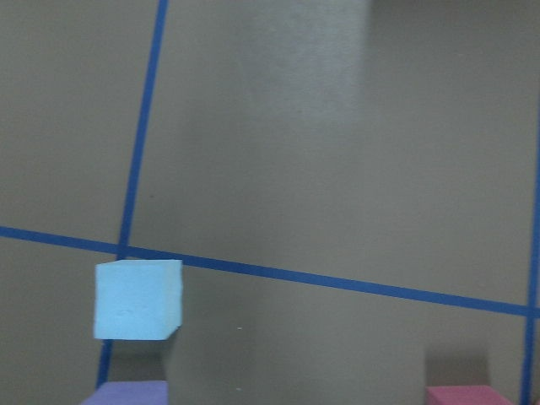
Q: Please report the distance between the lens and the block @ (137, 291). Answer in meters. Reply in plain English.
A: The block @ (137, 291) lies at roughly 0.348 m from the camera.
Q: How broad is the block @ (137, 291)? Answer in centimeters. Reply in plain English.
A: The width across the block @ (137, 291) works out to 7.7 cm.
